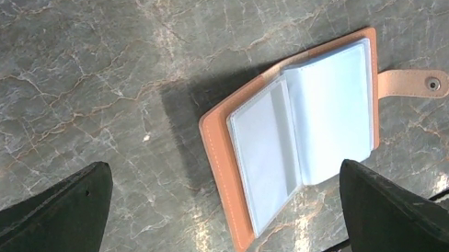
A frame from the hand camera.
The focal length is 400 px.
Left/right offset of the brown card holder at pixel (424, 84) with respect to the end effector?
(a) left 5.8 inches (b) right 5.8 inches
(b)

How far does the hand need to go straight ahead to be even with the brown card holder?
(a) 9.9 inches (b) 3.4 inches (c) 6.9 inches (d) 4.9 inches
(d)

